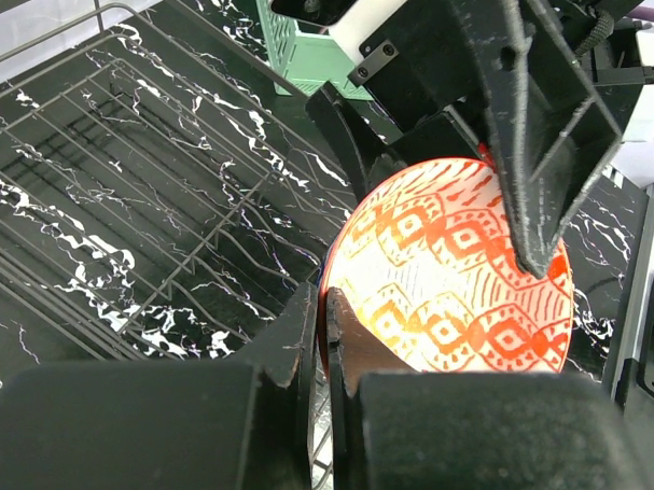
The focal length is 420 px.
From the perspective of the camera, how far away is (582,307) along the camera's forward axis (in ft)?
1.762

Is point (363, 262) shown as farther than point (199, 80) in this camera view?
No

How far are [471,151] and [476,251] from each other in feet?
0.199

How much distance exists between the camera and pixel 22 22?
1.235 feet

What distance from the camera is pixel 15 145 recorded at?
14.83 inches

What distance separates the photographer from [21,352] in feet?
1.045

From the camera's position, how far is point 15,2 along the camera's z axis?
0.357 meters

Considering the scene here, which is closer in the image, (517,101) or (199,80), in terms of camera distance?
(517,101)

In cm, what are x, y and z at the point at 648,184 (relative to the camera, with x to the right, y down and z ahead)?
(57.6, -10.8, 74.0)

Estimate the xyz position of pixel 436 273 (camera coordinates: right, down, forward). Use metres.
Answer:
(0.047, 0.012, 0.179)

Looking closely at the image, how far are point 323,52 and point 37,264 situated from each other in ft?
1.134

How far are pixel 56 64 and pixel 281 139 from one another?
0.237m

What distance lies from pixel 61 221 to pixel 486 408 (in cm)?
41.2

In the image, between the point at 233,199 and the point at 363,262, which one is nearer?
the point at 363,262

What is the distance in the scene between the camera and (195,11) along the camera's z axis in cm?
51.2

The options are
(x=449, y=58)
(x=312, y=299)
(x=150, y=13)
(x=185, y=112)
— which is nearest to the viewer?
(x=312, y=299)

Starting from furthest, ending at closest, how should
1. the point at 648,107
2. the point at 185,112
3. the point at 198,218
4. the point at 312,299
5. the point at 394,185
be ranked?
the point at 185,112
the point at 198,218
the point at 648,107
the point at 394,185
the point at 312,299

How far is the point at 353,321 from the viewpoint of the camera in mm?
111

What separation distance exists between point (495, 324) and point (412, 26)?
13.9 centimetres

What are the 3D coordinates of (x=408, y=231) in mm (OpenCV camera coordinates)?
(33, -6, 170)

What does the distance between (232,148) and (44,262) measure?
0.207 m

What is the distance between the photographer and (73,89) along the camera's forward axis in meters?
0.417

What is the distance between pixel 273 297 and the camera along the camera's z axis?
0.403m
